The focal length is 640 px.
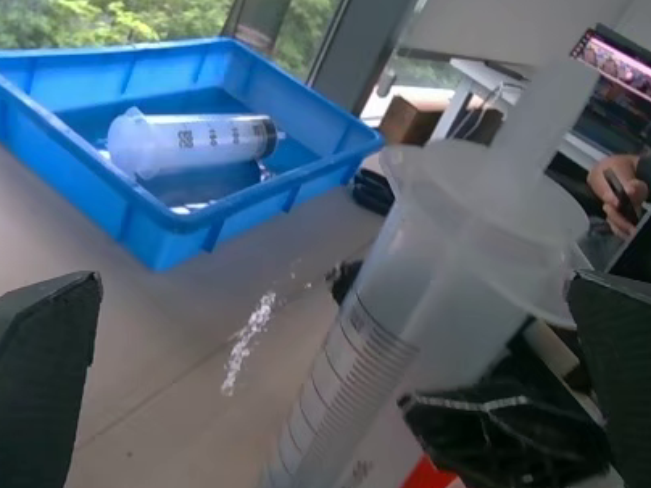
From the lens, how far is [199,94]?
0.720 meters

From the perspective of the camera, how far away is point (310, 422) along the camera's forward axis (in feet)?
0.754

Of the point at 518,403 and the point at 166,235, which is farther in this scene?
the point at 166,235

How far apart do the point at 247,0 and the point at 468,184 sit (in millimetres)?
634

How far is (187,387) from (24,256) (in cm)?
14.1

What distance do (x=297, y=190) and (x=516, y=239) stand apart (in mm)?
395

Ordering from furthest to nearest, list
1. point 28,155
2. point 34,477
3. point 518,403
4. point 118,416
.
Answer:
point 28,155
point 118,416
point 518,403
point 34,477

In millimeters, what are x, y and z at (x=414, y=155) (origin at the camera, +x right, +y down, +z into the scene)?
(28, -28, 207)

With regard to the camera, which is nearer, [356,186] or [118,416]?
[118,416]

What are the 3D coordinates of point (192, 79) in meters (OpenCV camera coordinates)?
(-0.148, -0.182, 0.708)

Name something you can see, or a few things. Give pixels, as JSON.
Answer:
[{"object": "large clear plastic syringe", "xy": [405, 353]}]

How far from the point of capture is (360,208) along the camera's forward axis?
0.660 meters

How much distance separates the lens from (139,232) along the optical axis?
0.438 m

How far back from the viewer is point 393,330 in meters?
0.204

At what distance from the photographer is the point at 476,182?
7.86 inches

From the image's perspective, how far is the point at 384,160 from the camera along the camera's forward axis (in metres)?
0.218

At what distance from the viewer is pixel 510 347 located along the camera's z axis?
229mm

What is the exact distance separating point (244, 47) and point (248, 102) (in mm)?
62
